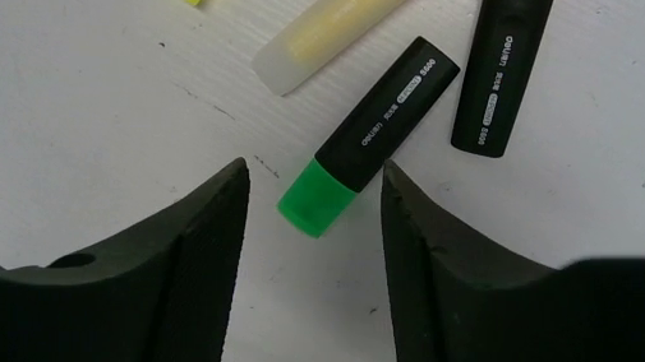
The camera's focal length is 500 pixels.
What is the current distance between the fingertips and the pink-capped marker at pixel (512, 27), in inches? 4.2 in
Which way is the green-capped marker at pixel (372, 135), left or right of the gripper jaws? right
